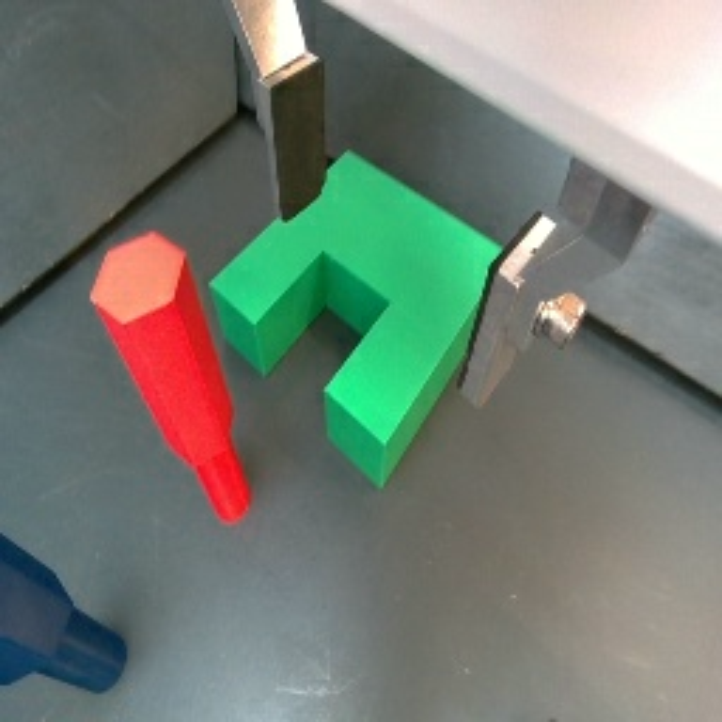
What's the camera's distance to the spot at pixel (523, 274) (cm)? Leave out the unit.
10.4
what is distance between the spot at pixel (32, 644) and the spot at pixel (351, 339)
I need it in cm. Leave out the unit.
15.3
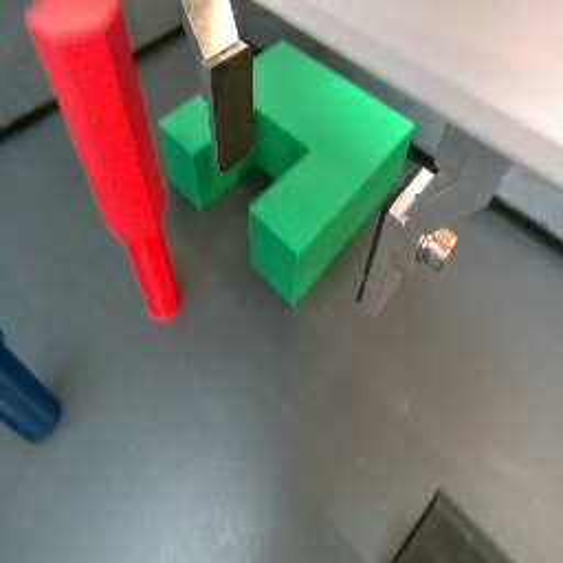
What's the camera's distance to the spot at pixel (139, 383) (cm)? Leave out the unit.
14.8
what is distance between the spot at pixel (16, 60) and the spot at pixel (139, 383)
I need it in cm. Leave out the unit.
18.6
